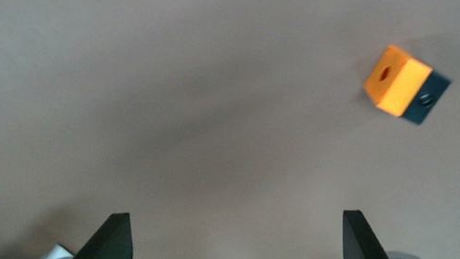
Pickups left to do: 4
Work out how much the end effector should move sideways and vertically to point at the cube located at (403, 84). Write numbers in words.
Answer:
nineteen centimetres to the right, three centimetres up
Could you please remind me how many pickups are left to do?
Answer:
4 pickups
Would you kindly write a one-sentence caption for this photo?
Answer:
An orange and dark block rests on a plain grey surface, seen from above a gripper.
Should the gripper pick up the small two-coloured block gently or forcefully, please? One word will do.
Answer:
Gently
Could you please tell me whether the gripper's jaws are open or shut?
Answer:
The gripper's jaws are open.
